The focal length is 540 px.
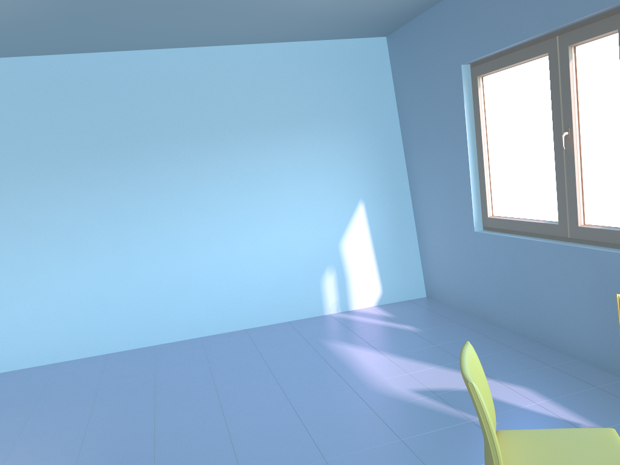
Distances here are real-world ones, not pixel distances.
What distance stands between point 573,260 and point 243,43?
10.6ft

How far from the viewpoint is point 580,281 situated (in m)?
3.17

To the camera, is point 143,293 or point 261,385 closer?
point 261,385

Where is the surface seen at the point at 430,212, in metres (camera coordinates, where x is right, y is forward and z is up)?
(1.08, 4.81, 0.18)

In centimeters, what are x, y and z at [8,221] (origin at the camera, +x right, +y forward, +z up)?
(-240, 426, 8)

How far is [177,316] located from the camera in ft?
15.2

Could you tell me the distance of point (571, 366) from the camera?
3208mm

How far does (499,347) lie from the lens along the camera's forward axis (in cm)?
364

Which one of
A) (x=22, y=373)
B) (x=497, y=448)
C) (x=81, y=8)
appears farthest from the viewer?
(x=22, y=373)

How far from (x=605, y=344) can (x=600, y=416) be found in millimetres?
578

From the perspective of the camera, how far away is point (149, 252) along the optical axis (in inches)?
178

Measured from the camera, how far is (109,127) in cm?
447

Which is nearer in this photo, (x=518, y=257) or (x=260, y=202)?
(x=518, y=257)

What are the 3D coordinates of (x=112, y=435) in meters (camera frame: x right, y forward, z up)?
(-1.11, 3.02, -1.14)

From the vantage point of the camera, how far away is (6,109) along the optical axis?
4.27 m

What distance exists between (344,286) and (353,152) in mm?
1247

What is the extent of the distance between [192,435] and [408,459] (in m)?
1.19

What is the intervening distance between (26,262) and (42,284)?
217 mm

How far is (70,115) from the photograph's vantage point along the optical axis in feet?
14.4

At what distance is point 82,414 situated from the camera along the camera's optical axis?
3350mm

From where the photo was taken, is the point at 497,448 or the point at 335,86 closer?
the point at 497,448

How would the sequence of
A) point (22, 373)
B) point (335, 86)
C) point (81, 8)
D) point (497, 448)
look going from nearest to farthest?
point (497, 448), point (81, 8), point (22, 373), point (335, 86)

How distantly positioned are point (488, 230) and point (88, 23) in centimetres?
324
